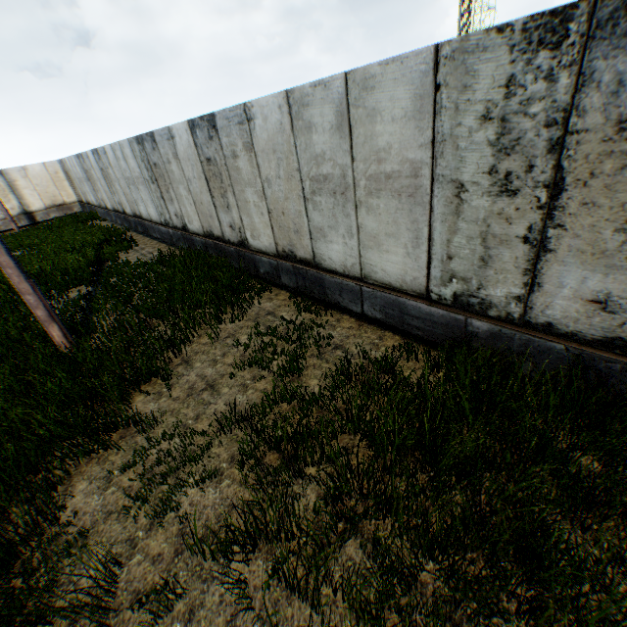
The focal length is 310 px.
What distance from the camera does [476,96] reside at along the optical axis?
10.1 ft

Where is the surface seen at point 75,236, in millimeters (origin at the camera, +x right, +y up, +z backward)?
(-11397, 3689, -15039)

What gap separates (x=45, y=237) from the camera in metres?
16.8

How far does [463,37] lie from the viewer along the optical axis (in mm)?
2955

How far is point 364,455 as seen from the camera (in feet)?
11.9

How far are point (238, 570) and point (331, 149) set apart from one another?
16.8ft

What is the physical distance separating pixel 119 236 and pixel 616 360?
667 inches

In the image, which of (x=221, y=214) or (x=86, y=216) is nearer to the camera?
(x=221, y=214)

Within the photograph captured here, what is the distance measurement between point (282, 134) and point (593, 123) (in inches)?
162

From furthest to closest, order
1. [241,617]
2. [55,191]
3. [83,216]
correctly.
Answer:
[55,191] > [83,216] > [241,617]

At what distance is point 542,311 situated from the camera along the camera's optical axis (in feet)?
11.7

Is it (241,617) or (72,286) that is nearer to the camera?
(241,617)

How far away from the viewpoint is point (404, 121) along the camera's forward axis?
3709mm

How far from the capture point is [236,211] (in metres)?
7.50

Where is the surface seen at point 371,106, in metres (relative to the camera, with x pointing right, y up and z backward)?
(0.73, 2.58, -3.91)

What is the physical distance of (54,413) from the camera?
443 cm

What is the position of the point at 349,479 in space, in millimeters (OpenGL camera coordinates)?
(381, -1771, -3344)

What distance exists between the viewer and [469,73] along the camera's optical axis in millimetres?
3049

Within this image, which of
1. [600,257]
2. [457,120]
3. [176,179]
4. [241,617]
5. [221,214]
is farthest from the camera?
[176,179]

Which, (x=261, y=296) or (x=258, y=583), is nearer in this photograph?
(x=258, y=583)

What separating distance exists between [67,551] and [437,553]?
359 cm

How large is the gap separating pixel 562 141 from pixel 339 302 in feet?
13.1

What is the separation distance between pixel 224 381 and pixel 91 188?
19870 mm
